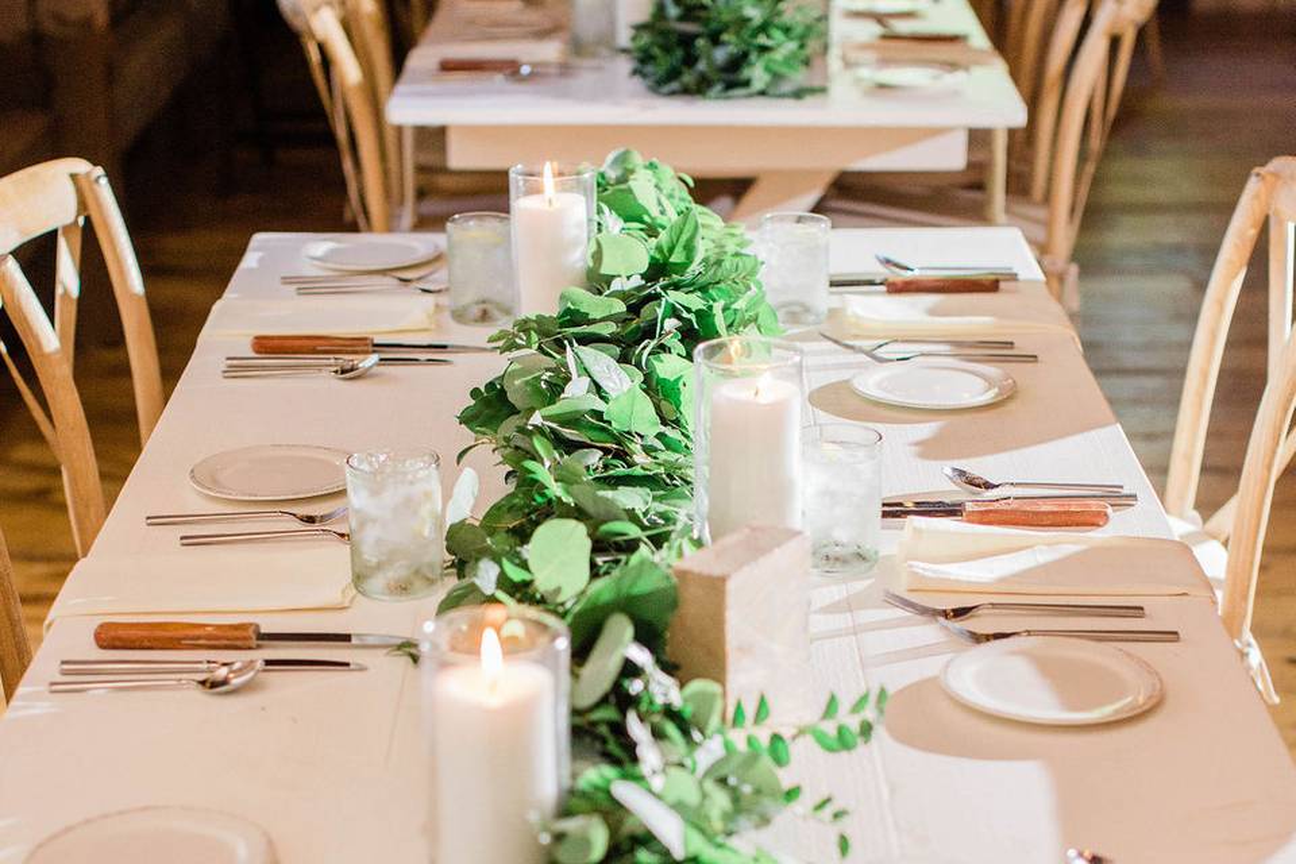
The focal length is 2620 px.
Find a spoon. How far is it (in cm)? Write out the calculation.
Location: (204, 685)
Edge pixels: (50, 690), (263, 666)
Size in pixels = sqrt((263 - 50)^2 + (690 - 666)^2) = 214 px
Real size ≈ 16.1 cm
Depth = focal length * real size / size in pixels = 2620 * 16.1 / 214 = 197.1 cm
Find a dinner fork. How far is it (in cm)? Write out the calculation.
Location: (1013, 608)
Edge pixels: (883, 597), (1145, 610)
Size in pixels = sqrt((1145 - 883)^2 + (610 - 597)^2) = 262 px
Real size ≈ 20.7 cm
Depth = focal length * real size / size in pixels = 2620 * 20.7 / 262 = 207.0 cm
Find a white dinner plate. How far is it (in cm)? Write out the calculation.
Location: (1052, 682)
Edge pixels: (941, 674), (1163, 687)
Size in pixels = sqrt((1163 - 941)^2 + (687 - 674)^2) = 222 px
Real size ≈ 16.6 cm
Depth = focal length * real size / size in pixels = 2620 * 16.6 / 222 = 195.9 cm
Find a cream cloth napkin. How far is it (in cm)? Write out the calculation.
Location: (1041, 560)
Edge pixels: (898, 552), (1203, 574)
Size in pixels = sqrt((1203 - 898)^2 + (574 - 552)^2) = 306 px
Real size ≈ 25.0 cm
Depth = focal length * real size / size in pixels = 2620 * 25.0 / 306 = 214.1 cm
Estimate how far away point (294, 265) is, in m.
3.053
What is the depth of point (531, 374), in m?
2.202
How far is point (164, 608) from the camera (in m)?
2.073
